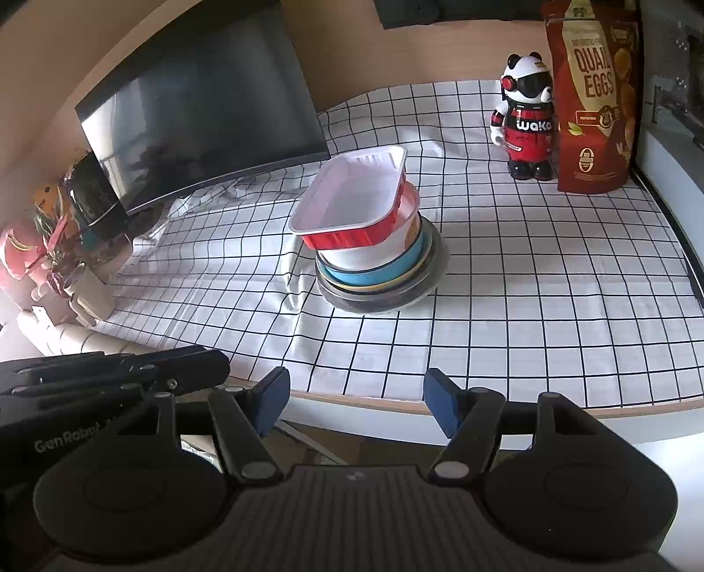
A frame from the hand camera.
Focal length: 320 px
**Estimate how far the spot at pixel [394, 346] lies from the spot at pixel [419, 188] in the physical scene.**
35.0 centimeters

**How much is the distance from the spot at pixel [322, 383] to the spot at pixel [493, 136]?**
50.9 centimeters

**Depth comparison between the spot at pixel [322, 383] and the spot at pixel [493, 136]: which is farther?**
the spot at pixel [493, 136]

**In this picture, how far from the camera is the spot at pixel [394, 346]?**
40.7 centimeters

